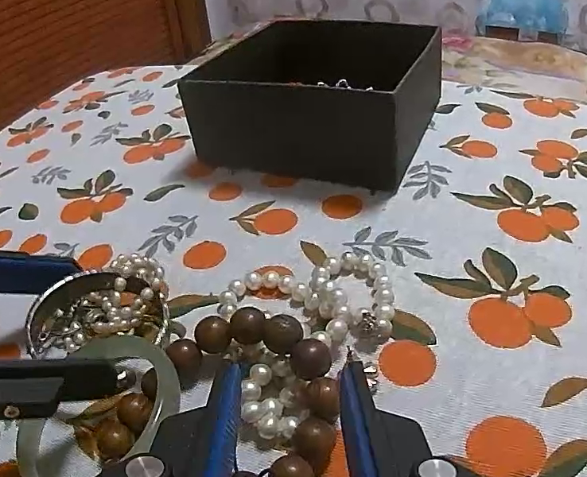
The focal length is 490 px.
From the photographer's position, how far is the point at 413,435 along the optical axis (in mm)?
92

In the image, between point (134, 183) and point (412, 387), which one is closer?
point (412, 387)

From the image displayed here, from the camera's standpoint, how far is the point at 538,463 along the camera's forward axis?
5.17 inches

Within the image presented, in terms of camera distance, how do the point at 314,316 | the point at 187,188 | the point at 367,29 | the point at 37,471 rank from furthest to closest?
the point at 367,29, the point at 187,188, the point at 314,316, the point at 37,471

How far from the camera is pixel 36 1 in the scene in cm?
89.3

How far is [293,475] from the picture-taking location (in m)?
0.131

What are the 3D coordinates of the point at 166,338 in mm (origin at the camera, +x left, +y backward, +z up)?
(50, -186, -39)

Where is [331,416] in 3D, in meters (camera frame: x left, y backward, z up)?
(-0.012, -0.146, -0.056)

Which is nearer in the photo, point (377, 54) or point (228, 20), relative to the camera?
point (377, 54)

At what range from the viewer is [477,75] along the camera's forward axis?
1136 mm

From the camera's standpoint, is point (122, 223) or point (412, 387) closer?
point (412, 387)

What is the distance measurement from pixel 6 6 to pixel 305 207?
967 mm

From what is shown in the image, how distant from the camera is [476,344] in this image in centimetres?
17.3

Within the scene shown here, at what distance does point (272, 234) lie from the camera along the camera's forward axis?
0.782ft

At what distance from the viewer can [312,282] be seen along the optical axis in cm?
20.2

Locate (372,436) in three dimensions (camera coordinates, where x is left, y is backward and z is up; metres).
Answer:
(-0.015, -0.088, -0.038)

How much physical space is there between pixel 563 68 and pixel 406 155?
1159 millimetres

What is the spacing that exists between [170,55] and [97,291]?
4.403ft

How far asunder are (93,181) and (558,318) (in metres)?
0.282

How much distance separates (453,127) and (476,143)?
2.3 cm

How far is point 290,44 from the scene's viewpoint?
0.350m

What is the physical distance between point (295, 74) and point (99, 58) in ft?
3.169

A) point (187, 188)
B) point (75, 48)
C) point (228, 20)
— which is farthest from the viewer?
point (228, 20)
